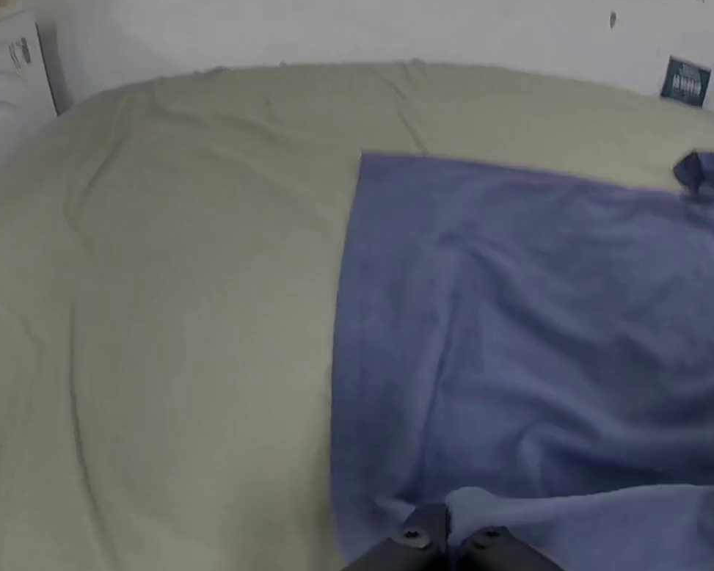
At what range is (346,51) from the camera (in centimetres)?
99.5

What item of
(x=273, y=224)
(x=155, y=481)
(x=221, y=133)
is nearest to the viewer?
(x=155, y=481)

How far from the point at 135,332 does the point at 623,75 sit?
1295 mm

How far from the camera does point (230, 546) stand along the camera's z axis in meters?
0.19

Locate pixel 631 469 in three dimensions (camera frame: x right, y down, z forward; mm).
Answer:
(163, 112, 196)

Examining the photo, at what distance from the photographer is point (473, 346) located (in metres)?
0.28

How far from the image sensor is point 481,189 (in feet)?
1.40

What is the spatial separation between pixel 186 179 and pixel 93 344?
0.25 m

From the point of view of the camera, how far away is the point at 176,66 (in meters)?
1.03

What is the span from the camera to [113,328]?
0.31m

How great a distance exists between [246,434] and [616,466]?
22.8cm

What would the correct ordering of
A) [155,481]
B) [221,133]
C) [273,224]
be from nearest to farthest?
[155,481], [273,224], [221,133]

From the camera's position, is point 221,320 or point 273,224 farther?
point 273,224

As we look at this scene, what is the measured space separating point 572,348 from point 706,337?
130 millimetres

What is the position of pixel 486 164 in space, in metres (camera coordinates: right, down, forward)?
(0.151, -0.150, 0.475)

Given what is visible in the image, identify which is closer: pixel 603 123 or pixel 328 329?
pixel 328 329

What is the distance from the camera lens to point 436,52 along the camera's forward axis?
97.8 centimetres

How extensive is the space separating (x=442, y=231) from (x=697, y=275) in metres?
0.26

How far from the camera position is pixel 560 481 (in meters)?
0.20

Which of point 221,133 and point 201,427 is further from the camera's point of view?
point 221,133

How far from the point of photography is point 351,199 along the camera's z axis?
0.42 m

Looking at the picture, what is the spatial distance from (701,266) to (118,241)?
1.955 feet

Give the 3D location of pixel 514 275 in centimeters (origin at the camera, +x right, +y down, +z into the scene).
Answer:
(12.7, -0.9, 32.1)
